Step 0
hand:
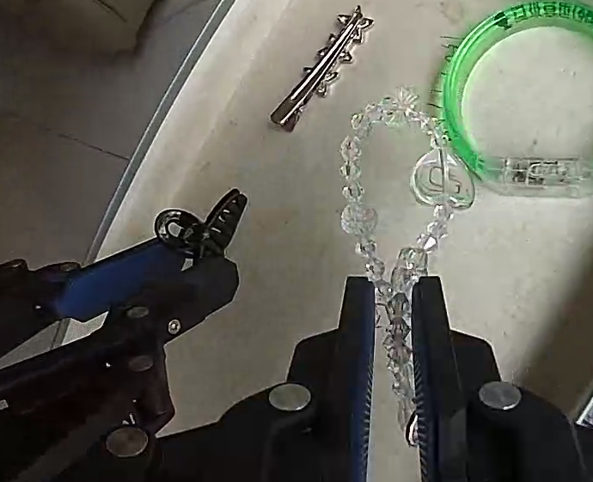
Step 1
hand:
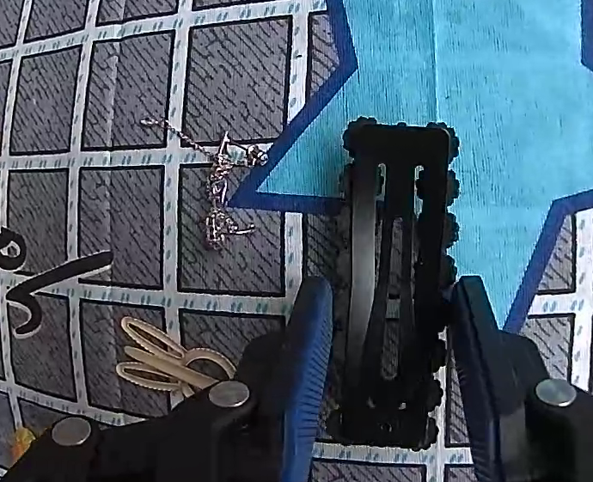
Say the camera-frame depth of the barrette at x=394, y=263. approx. 0.124 m
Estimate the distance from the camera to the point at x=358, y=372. approx. 0.123 m
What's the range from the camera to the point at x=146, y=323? approx. 0.163 m
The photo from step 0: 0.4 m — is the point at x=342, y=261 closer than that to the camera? yep
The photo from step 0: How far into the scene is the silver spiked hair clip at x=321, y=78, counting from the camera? approx. 0.220 m
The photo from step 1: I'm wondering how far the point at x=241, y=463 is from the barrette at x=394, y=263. approx. 0.066 m
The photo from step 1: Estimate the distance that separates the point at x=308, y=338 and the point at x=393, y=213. approx. 0.038 m
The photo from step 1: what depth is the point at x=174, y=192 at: approx. 0.159 m
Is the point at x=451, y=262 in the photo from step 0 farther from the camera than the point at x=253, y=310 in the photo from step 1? yep
